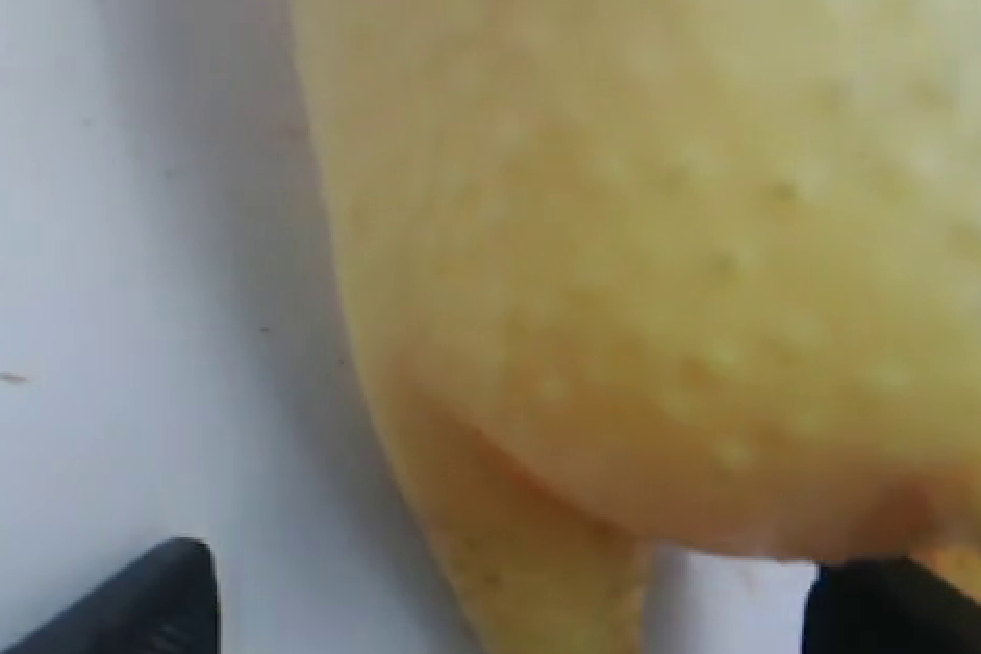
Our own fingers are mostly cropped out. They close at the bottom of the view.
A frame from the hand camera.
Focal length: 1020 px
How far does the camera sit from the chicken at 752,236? about 64 millimetres
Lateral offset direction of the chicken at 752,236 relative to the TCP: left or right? right
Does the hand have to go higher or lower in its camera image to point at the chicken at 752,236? up
